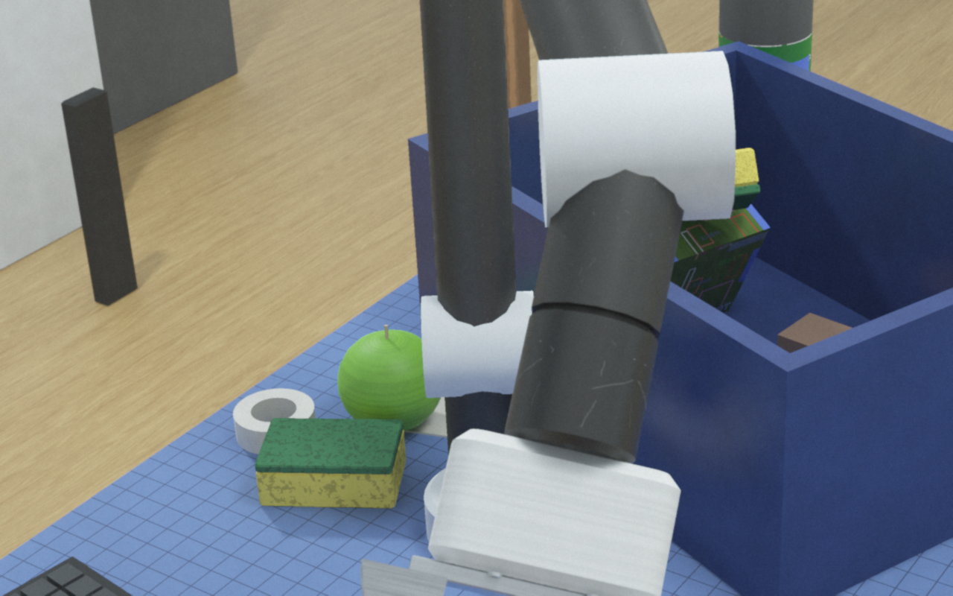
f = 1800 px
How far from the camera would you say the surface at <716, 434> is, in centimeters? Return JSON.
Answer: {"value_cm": 104.2}
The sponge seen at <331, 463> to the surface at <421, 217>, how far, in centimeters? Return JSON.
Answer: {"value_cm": 21.3}
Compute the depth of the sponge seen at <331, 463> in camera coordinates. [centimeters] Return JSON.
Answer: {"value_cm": 116.0}
